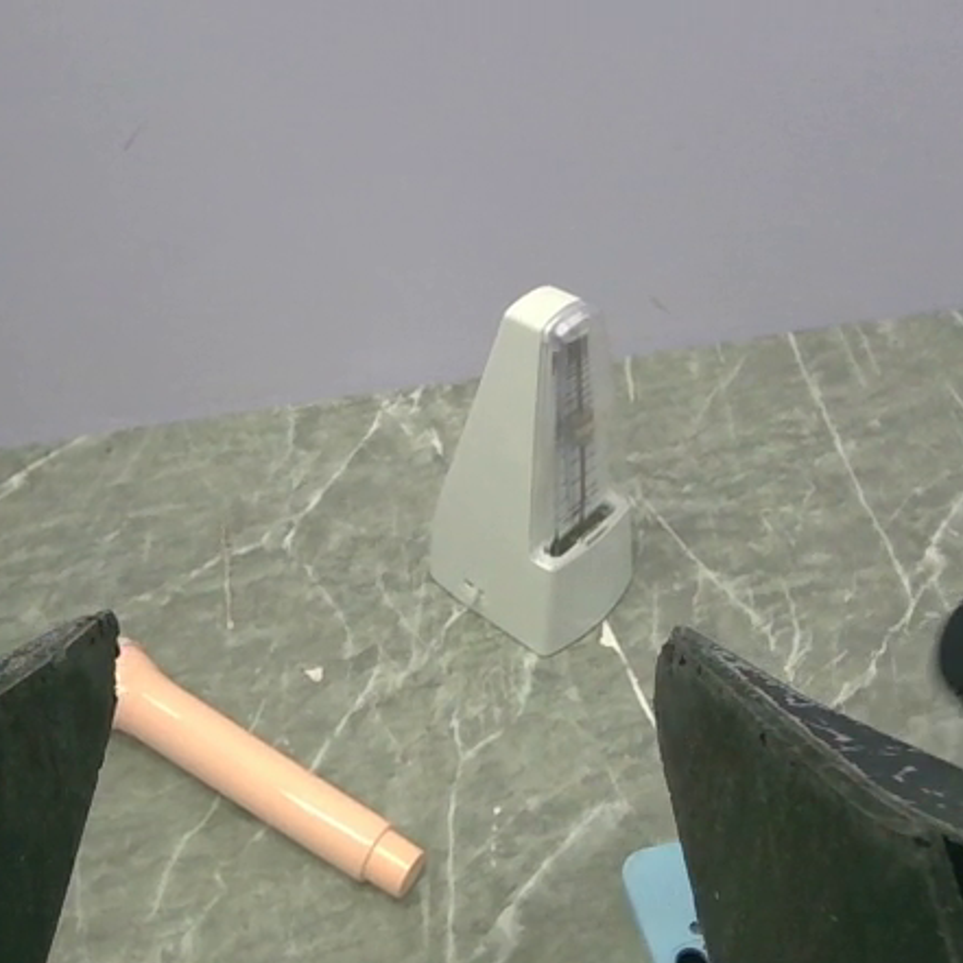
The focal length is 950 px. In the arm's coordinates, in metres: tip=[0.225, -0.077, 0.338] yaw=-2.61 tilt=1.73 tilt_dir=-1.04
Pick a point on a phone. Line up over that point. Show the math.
Phone: pixel (660, 896)
Where the gripper would land: below the picture
Gap right in the picture ~ 0.119 m
Gap up in the picture ~ 0.117 m
Picture right, in the arm's axes = (cos(yaw), sin(yaw)) = (cos(-2.61), sin(-2.61)) = (-0.862, -0.507)
Picture up, in the arm's axes = (-sin(yaw), cos(yaw)) = (0.507, -0.862)
Move = gap right * picture right + gap up * picture up = 0.119 * (-0.862, -0.507) + 0.117 * (0.507, -0.862) = (-0.043, -0.161) m
Target = tip + move = (0.225, -0.077) + (-0.043, -0.161) = (0.182, -0.238) m
Distance to move = sqrt((-0.043)**2 + (-0.161)**2) = 0.167 m
Lined up before the move (within 0.02 m)? 0.167 >= 0.02, so no
